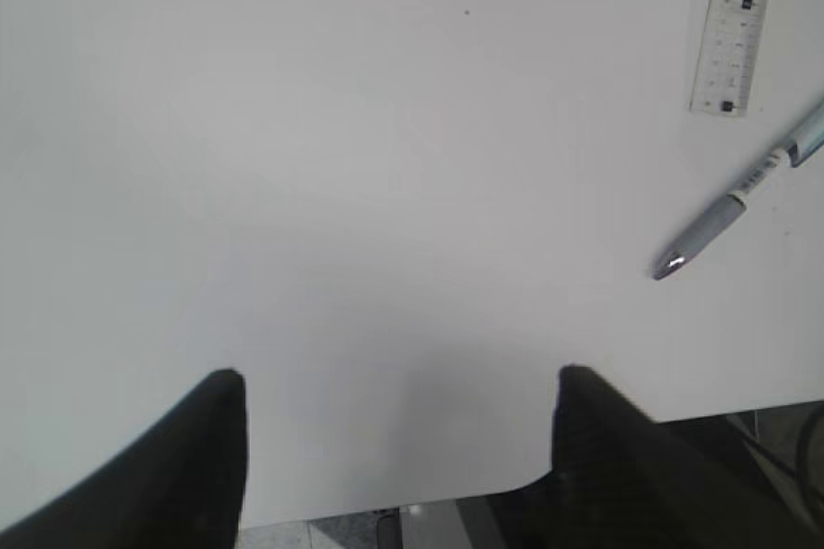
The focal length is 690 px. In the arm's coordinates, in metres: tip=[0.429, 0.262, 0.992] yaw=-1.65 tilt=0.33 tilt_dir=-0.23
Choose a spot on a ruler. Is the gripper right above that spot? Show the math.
Ruler: pixel (734, 24)
Going straight down, the gripper lands at: (371, 281)
Error right in the picture ≈ 0.181 m
Error up in the picture ≈ 0.132 m
Picture right, in the arm's axes = (cos(yaw), sin(yaw)) = (cos(-1.65), sin(-1.65)) = (-0.079, -0.997)
Picture up, in the arm's axes = (-sin(yaw), cos(yaw)) = (0.997, -0.079)
Move = error right * picture right + error up * picture up = 0.181 * (-0.079, -0.997) + 0.132 * (0.997, -0.079) = (0.117, -0.191) m
Target = tip + move = (0.429, 0.262) + (0.117, -0.191) = (0.546, 0.071) m
Distance to move = sqrt(0.117^2 + (-0.191)^2) = 0.224 m
Lined up (within 0.02 m)? 0.224 >= 0.02, so no
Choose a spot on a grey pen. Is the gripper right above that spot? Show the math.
Grey pen: pixel (819, 127)
Going straight down, the gripper lands at: (371, 281)
Error right in the picture ≈ 0.223 m
Error up in the picture ≈ 0.080 m
Picture right, in the arm's axes = (cos(yaw), sin(yaw)) = (cos(-1.65), sin(-1.65)) = (-0.079, -0.997)
Picture up, in the arm's axes = (-sin(yaw), cos(yaw)) = (0.997, -0.079)
Move = error right * picture right + error up * picture up = 0.223 * (-0.079, -0.997) + 0.080 * (0.997, -0.079) = (0.062, -0.229) m
Target = tip + move = (0.429, 0.262) + (0.062, -0.229) = (0.491, 0.033) m
Distance to move = sqrt(0.062^2 + (-0.229)^2) = 0.237 m
Lined up (within 0.02 m)? 0.237 >= 0.02, so no
